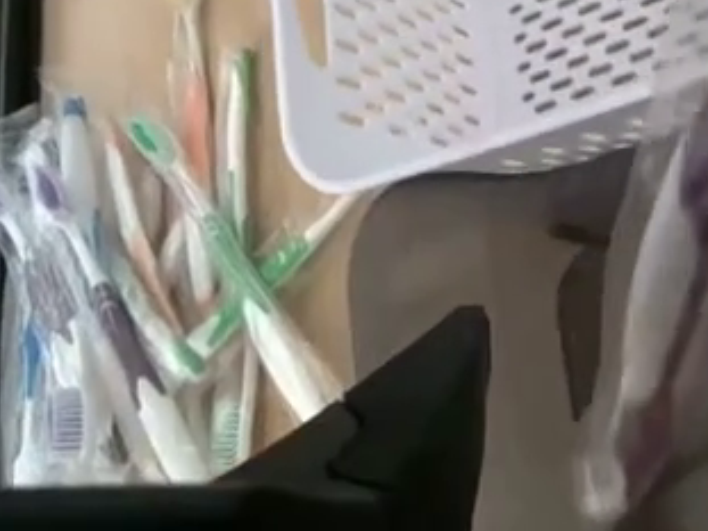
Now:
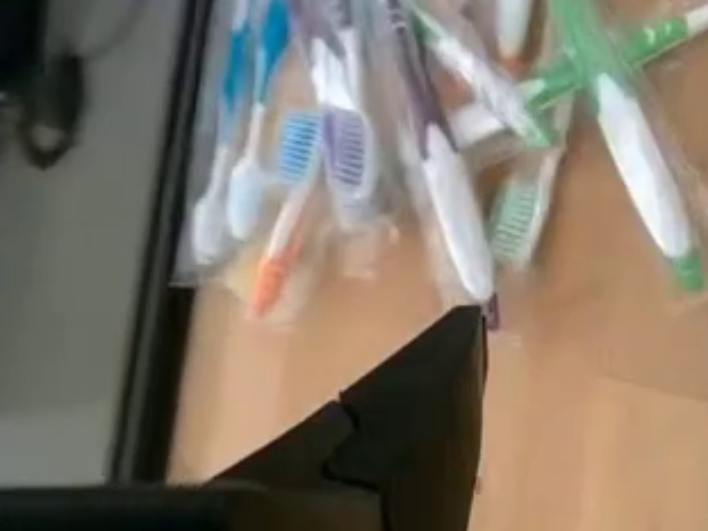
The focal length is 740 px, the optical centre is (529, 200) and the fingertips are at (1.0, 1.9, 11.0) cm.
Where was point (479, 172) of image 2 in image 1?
[197, 398]
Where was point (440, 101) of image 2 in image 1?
[147, 356]
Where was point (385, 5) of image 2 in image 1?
[96, 291]
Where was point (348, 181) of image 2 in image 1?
[73, 448]
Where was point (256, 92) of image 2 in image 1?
[25, 389]
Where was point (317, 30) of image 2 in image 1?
[53, 326]
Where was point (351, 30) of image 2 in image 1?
[75, 319]
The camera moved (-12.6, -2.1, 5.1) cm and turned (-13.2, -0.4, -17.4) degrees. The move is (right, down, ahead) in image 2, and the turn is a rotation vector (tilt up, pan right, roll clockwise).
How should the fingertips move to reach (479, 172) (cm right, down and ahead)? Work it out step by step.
In image 1: (197, 398)
Lens distortion: small
Corrected for the turn = (197, 398) rotated by (13.2, 0.4, 17.4) degrees = (192, 121)
Parallax in x = 192 - 479 = -287 px
Pixels from centre = 192 - 529 = -337 px
Depth = (focal length × move right - pixels from centre × move ahead) / parallax = (740 × (-12.6) - (-337) × 5.1) / (-287) = (-9324 - (-1718.7)) / (-287) = -7605.3 / (-287) = 26.5 cm
Right of the camera = (x - centre x) × depth / focal length = (479 - 529) × 26.5 / 740 = -1.8 cm
Down from the camera = (y - centre y) × depth / focal length = (172 - 200) × 26.5 / 740 = -1.0 cm
From the fingertips = (right, down, depth) - fingertips = (-1.8, -1.0, 26.5) - (1.0, 1.9, 11.0) = (-2.8, -2.9, 15.5) cm
Between the fingers? no
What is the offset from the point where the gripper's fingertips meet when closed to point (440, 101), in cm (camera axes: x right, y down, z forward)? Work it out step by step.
In image 1: (147, 356)
Lens distortion: small
Corrected for the turn = (147, 356) rotated by (13.2, 0.4, 17.4) degrees = (152, 67)
Parallax in x = 152 - 440 = -288 px
Pixels from centre = 152 - 529 = -377 px
Depth = (focal length × move right - pixels from centre × move ahead) / parallax = (740 × (-12.6) - (-377) × 5.1) / (-288) = (-9324 - (-1922.7)) / (-288) = -7401.3 / (-288) = 25.7 cm
Right of the camera = (x - centre x) × depth / focal length = (440 - 529) × 25.7 / 740 = -3.1 cm
Down from the camera = (y - centre y) × depth / focal length = (101 - 200) × 25.7 / 740 = -3.4 cm
From the fingertips = (right, down, depth) - fingertips = (-3.1, -3.4, 25.7) - (1.0, 1.9, 11.0) = (-4.1, -5.3, 14.7) cm
Between the fingers? no
